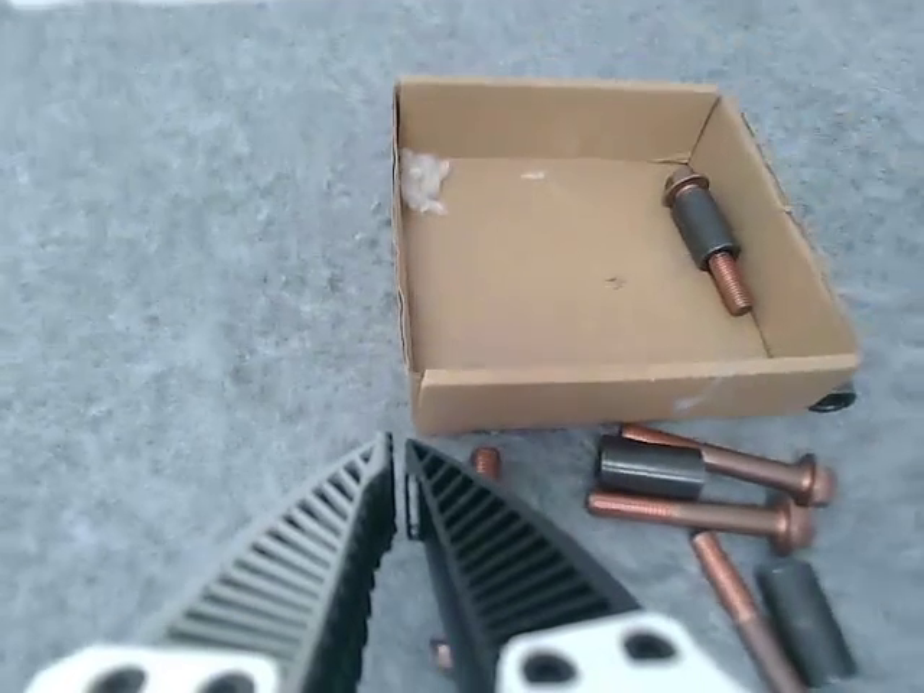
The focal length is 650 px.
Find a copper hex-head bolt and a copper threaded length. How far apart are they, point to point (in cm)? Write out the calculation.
Copper hex-head bolt: pixel (703, 227), depth ≈ 25.7 cm
Copper threaded length: pixel (724, 267), depth ≈ 25.4 cm
Gap in the image plane ≈ 1.8 cm
Depth gap = 25.7 - 25.4 = 0.3 cm
Distance = √(gap in the image plane² + depth gap²) = √(1.8² + 0.3²) = 1.8 cm
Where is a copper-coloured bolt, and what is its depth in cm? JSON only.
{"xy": [784, 523], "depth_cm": 20.5}
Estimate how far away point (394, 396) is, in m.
0.228
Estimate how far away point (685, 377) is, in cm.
19.3
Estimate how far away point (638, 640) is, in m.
0.076
